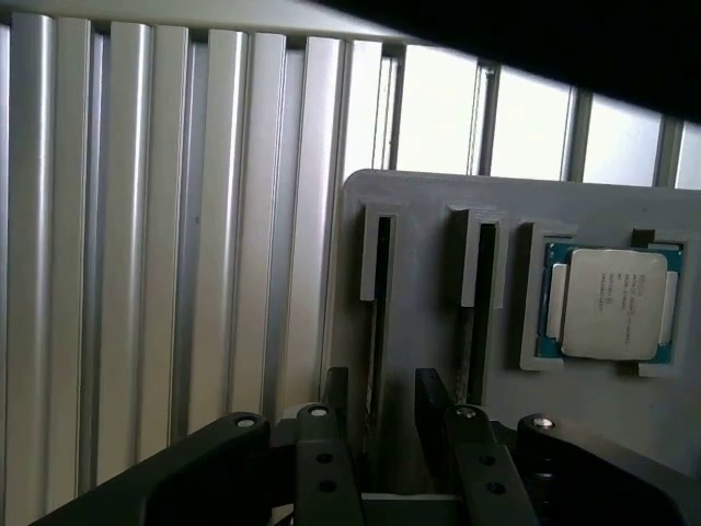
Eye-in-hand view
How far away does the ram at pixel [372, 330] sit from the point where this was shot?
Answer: 17.6 centimeters
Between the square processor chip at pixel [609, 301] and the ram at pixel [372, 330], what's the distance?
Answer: 9.2 centimeters
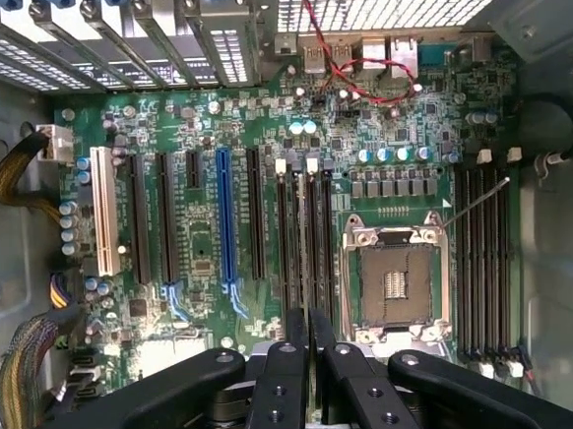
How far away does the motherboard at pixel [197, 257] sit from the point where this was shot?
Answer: 27.3 centimeters
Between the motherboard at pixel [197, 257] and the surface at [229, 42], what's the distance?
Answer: 14.8 centimeters
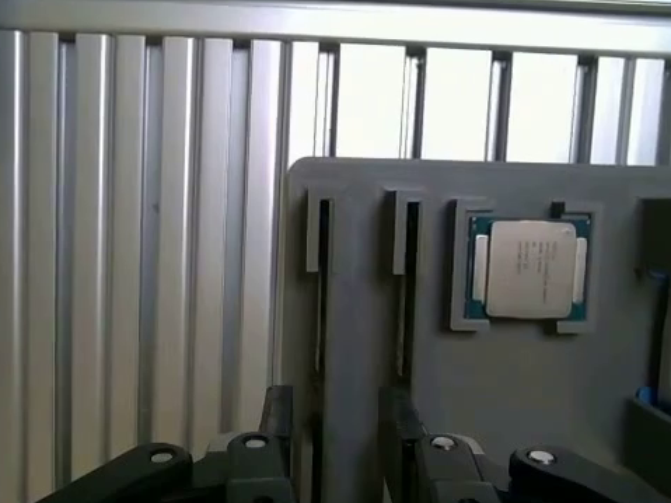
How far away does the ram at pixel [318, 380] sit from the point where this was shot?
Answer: 25.4 centimeters
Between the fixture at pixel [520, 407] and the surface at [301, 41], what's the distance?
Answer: 19.9 centimeters
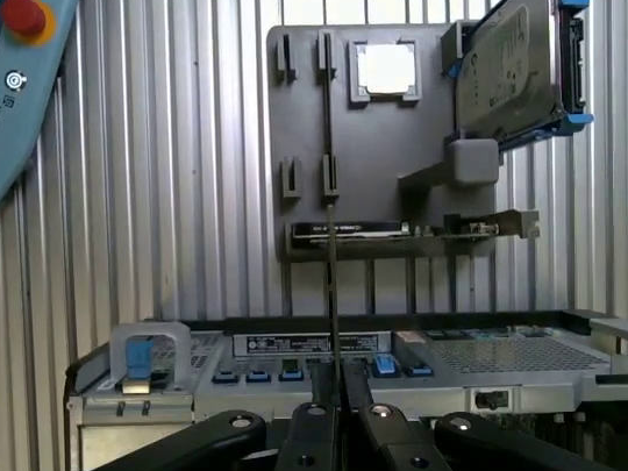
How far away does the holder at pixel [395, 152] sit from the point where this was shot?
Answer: 43.0 centimeters
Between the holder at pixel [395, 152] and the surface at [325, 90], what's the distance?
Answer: 8.7 centimeters
